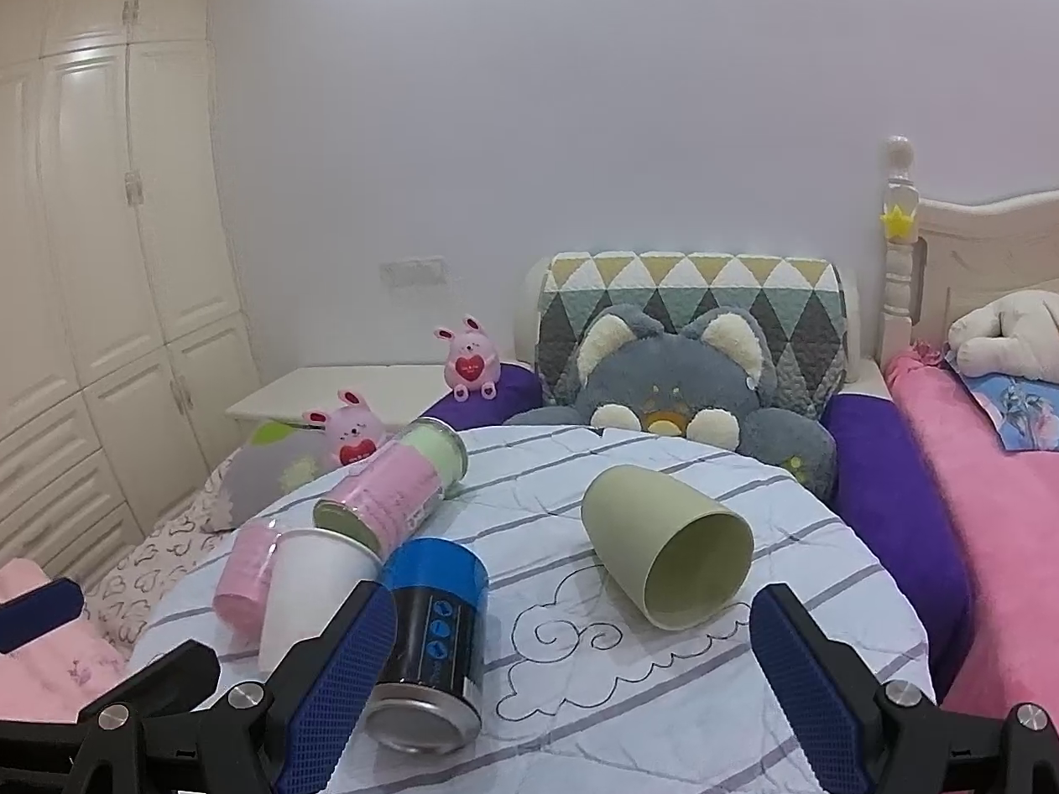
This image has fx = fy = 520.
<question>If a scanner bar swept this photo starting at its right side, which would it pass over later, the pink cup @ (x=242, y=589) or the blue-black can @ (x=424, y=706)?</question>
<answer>the pink cup</answer>
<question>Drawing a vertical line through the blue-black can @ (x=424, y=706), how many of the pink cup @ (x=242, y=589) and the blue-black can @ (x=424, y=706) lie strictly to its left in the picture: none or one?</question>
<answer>one</answer>
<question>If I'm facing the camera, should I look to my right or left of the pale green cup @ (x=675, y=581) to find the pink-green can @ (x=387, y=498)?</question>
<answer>right</answer>
